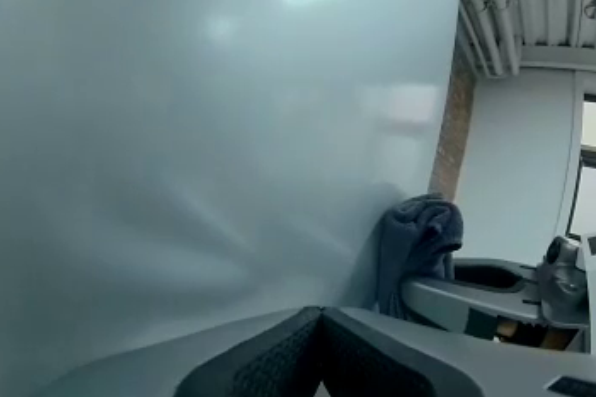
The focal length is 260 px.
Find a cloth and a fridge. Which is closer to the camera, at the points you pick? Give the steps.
Cloth: at (421, 244), depth ≈ 17.9 cm
Fridge: at (108, 91), depth ≈ 5.6 cm
Comparison: 5.6 < 17.9
Closer to the camera: fridge
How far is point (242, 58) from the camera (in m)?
0.083
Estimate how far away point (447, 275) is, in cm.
18.6
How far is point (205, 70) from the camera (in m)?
0.075
